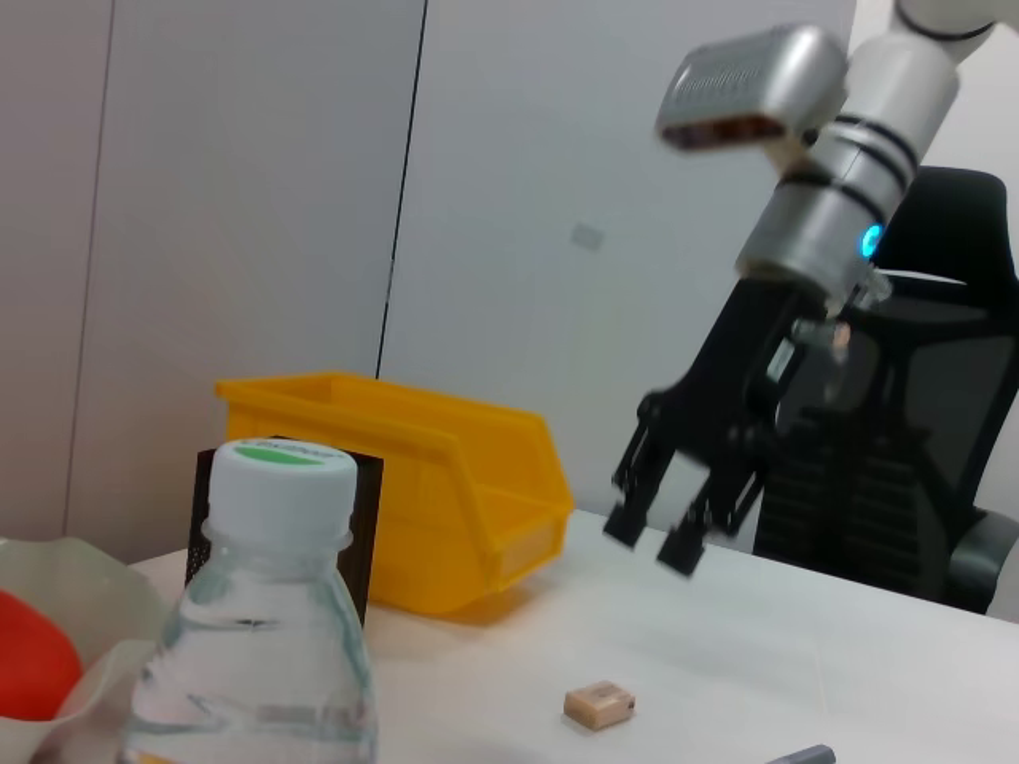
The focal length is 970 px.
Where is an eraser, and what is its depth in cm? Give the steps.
Location: (602, 704)
Endpoints: (567, 715), (631, 696)
Size in the image = √((631 − 567)² + (715 − 696)²) = 67 px
Real size ≈ 3.6 cm
Distance from the camera = focal length × real size ÷ size in the image = 970 × 3.6 ÷ 67 = 52.1 cm
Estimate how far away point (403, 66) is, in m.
0.92
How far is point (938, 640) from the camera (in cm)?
70.1
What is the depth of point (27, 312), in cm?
57.9
